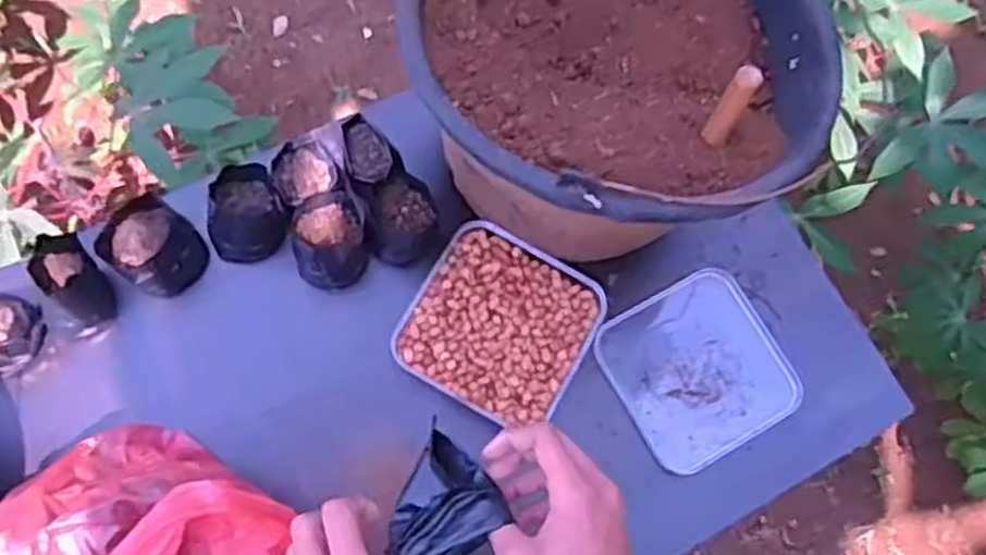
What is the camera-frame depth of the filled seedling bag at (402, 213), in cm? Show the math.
Edges: (402, 170), (402, 267)
Real size across the view ≈ 8.7 cm
Size in pixels = 267 - 170 = 97 px
Focal length ≈ 850 px
Distance from the camera = focal length · real size / size in pixels = 850 · 8.7 / 97 = 76.2 cm
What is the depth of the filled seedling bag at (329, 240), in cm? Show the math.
Edges: (329, 191), (329, 290)
Real size across the view ≈ 8.7 cm
Size in pixels = 290 - 191 = 99 px
Distance from the camera = focal length · real size / size in pixels = 850 · 8.7 / 99 = 74.7 cm
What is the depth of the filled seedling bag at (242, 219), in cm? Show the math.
Edges: (247, 163), (246, 263)
Real size across the view ≈ 8.8 cm
Size in pixels = √((247 - 246)² + (263 - 163)²) = 100 px
Distance from the camera = focal length · real size / size in pixels = 850 · 8.8 / 100 = 74.8 cm
